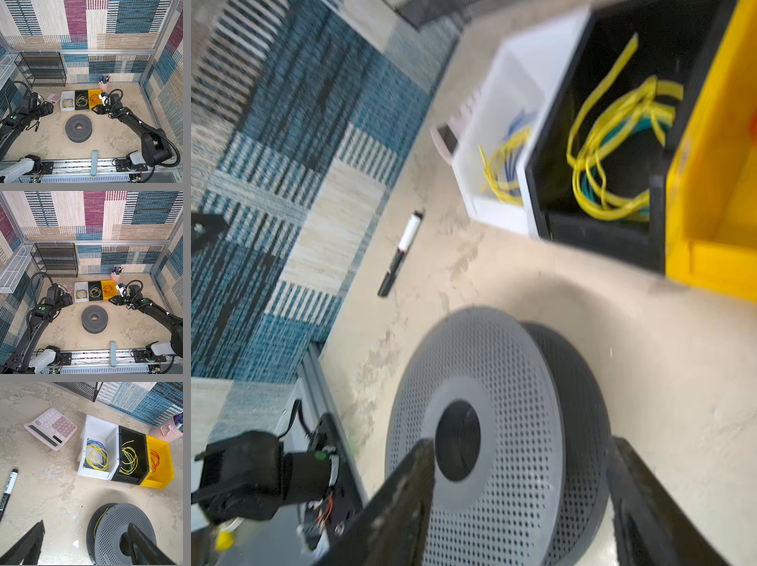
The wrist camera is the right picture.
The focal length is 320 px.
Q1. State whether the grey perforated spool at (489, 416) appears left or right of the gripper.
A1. Left.

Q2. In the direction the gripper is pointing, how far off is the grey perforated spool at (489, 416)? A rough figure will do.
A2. 10 cm.

